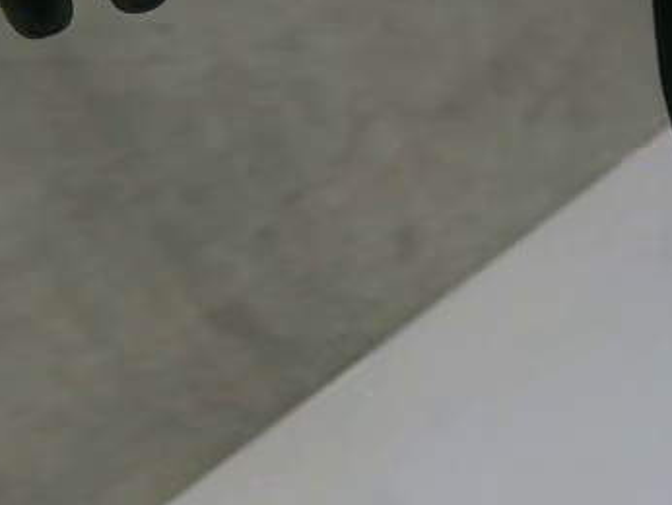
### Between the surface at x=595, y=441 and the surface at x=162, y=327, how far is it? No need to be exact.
37 cm

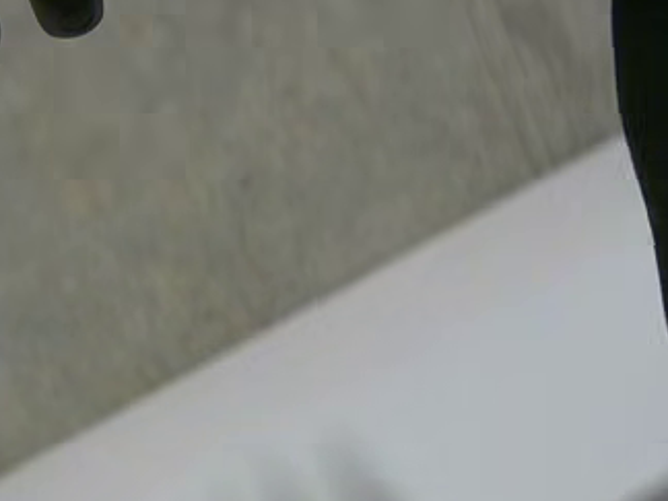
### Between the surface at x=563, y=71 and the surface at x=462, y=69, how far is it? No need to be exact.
8 cm

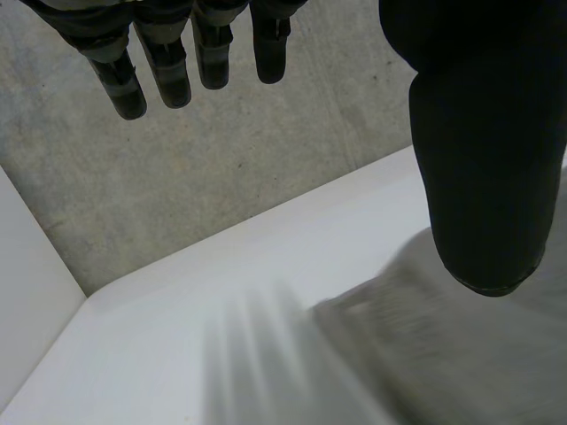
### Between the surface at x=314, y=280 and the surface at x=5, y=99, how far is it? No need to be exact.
57 cm

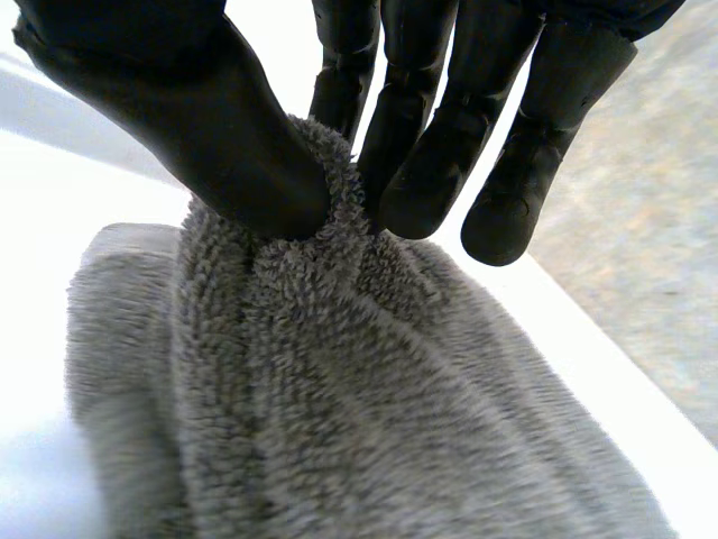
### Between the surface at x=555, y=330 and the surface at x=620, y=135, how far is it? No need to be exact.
36 cm

